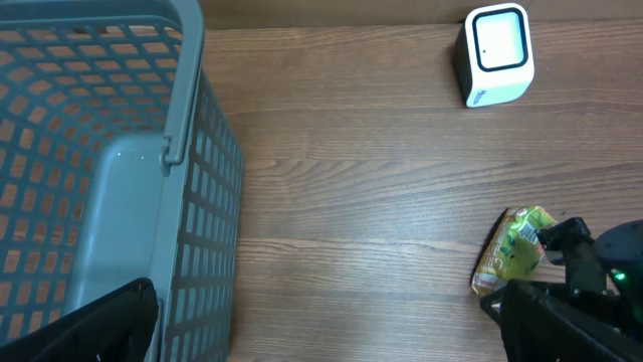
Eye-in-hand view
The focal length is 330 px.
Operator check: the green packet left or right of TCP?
right
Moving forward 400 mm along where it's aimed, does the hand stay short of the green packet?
No.
